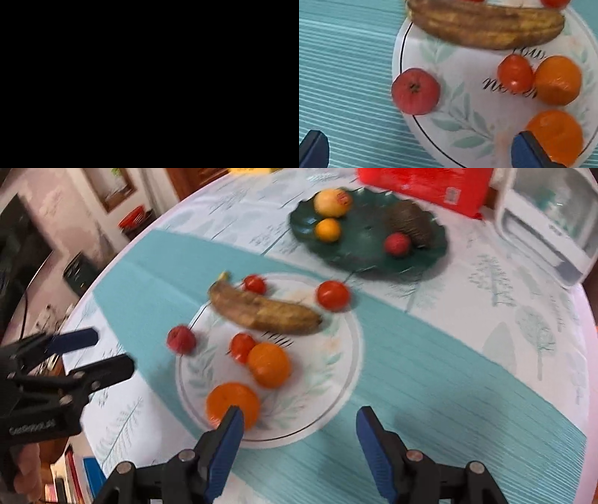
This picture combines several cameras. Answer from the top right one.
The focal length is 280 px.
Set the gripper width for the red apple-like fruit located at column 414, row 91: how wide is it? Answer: ~3.4 cm
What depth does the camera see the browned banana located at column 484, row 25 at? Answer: ~21.2 cm
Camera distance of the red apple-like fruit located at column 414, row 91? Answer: ~19.0 cm
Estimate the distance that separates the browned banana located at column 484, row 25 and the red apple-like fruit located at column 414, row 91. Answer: ~7.5 cm
